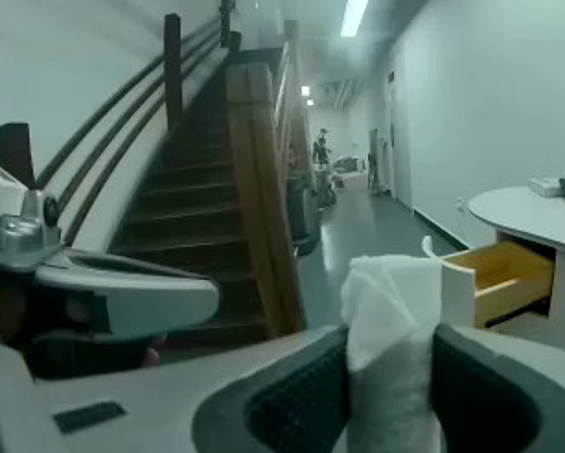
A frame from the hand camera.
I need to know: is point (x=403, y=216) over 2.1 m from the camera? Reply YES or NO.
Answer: YES.
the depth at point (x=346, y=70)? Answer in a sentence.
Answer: In camera coordinates, point (x=346, y=70) has a depth of 4.11 m.
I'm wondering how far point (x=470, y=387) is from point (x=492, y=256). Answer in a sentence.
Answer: The Euclidean distance from point (x=492, y=256) to point (x=470, y=387) measures 0.83 m.
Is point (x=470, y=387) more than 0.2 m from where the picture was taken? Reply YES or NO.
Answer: NO.
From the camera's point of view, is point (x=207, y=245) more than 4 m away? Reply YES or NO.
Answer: NO.
